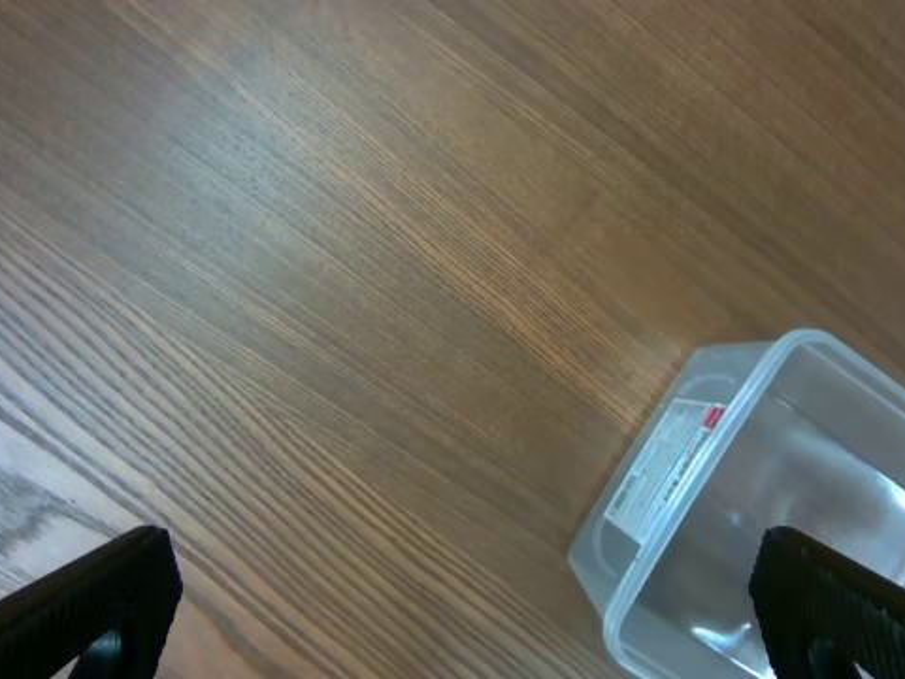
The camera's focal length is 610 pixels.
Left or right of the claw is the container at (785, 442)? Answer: right
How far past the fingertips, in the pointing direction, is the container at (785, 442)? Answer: 0.256 metres
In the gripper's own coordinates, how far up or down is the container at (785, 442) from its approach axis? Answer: down 0.160 metres
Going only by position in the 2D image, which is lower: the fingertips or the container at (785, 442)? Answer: the fingertips
